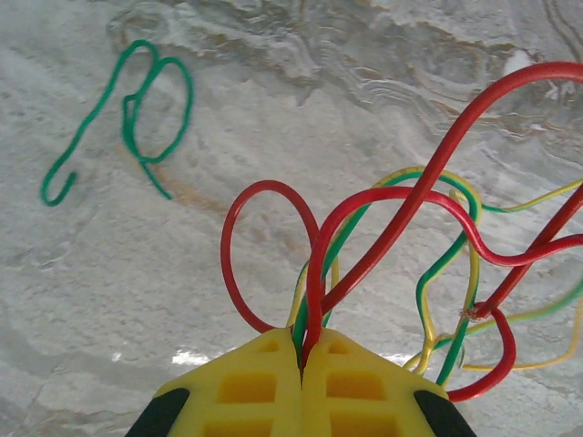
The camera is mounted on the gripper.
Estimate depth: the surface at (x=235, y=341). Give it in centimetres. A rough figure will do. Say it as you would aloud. nineteen centimetres
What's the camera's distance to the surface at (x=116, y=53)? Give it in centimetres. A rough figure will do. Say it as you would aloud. seventeen centimetres
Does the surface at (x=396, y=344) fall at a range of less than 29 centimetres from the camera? yes
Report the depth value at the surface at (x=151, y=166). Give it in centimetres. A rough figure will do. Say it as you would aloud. eighteen centimetres
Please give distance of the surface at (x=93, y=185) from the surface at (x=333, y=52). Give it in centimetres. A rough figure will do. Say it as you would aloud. fourteen centimetres
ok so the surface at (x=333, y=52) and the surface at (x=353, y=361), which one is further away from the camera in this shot the surface at (x=333, y=52)
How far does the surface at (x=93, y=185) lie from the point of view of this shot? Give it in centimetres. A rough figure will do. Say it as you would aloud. seventeen centimetres
